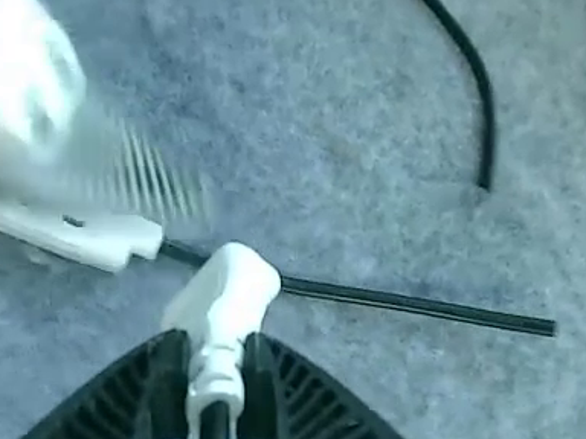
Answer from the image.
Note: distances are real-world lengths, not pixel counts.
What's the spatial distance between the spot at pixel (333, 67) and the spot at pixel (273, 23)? Somewhere around 2.7 cm.
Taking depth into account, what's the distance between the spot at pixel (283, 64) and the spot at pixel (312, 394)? Best guess: 16.2 cm.
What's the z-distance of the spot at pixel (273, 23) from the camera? 25.1 cm from the camera.
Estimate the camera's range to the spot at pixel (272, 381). Looks like 11.2 cm.
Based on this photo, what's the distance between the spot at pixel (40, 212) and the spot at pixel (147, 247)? Around 3.6 cm, point to point.
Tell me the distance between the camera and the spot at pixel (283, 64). Maybe 24.8 cm.
